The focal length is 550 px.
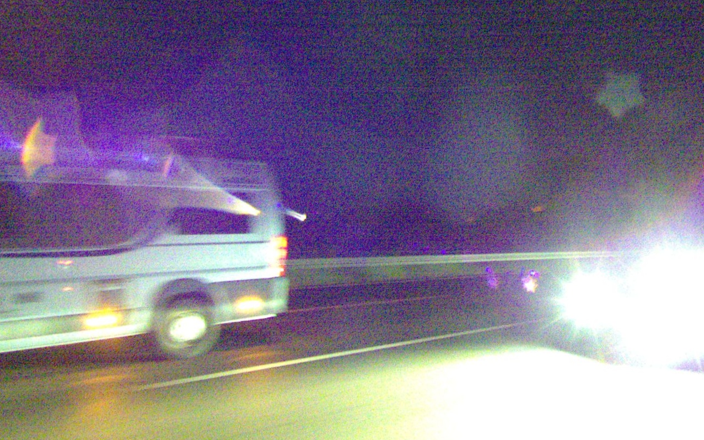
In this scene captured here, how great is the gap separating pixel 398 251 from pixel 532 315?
42.1ft

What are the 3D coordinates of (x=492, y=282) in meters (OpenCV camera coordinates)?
(4.46, 1.91, 17.08)

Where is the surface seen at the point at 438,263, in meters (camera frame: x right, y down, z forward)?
(3.39, 1.64, 21.20)

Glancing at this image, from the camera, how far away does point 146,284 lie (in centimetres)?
649

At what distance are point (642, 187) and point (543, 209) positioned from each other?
10673 millimetres

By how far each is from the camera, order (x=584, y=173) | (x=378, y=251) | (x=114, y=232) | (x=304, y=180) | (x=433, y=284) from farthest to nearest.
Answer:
(x=584, y=173) > (x=378, y=251) > (x=433, y=284) > (x=304, y=180) > (x=114, y=232)

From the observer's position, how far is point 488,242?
27.5m

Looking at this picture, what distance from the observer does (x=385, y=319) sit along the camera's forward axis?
965 centimetres

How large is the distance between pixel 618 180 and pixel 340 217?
24.4 m

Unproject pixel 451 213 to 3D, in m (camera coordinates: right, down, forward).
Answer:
(4.56, -0.27, 24.85)

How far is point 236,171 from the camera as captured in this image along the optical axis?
733 centimetres

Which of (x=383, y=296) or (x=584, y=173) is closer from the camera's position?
(x=383, y=296)

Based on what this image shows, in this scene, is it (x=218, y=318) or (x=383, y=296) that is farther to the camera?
(x=383, y=296)

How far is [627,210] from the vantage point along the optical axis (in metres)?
41.8

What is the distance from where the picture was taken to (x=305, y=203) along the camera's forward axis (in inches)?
310

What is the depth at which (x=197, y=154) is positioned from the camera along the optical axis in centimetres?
756

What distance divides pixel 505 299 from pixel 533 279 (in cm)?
606

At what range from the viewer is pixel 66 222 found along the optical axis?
20.0ft

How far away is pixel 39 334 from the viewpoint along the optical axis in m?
5.81

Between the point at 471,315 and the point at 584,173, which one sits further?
the point at 584,173

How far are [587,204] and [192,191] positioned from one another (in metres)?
39.3

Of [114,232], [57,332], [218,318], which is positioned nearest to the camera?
[57,332]

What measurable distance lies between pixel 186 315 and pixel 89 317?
1074mm
